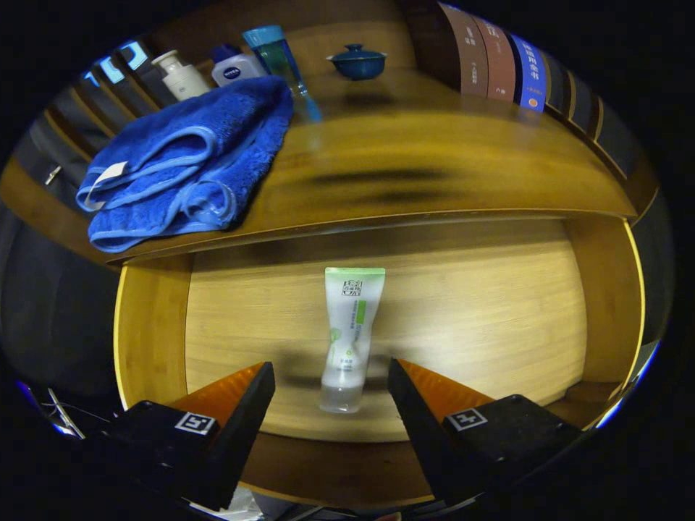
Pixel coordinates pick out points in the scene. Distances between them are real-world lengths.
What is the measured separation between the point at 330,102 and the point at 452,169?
0.161m

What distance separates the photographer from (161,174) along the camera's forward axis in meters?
0.108

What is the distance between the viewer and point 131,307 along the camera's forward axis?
15.7 centimetres

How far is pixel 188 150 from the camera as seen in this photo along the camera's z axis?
106 mm

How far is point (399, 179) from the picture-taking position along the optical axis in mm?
130

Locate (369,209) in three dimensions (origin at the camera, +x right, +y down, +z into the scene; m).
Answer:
(0.012, -0.031, 0.124)

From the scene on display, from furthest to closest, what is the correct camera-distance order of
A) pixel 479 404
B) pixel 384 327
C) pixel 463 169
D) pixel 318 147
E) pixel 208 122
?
pixel 384 327
pixel 318 147
pixel 463 169
pixel 208 122
pixel 479 404

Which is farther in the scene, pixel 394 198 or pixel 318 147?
pixel 318 147

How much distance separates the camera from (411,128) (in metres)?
0.152

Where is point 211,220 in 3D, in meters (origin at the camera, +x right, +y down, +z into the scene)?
(-0.082, -0.029, 0.125)

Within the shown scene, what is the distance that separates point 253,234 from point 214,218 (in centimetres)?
2.6

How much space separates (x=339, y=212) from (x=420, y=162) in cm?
6.6

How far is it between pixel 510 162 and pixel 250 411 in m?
0.233

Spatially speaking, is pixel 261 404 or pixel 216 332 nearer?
pixel 261 404

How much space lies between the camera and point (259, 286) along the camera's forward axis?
0.225 m

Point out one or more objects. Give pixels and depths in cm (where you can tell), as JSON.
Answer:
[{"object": "cream pump bottle", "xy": [182, 77]}, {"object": "blue lidded bowl", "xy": [358, 61]}, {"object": "clear cap", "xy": [342, 398]}, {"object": "wooden drawer", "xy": [152, 325], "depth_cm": 17.7}, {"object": "teal glass", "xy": [279, 54]}, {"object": "countertop", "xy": [441, 166], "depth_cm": 13.0}]

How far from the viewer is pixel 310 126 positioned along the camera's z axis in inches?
6.82

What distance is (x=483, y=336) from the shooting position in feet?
0.566
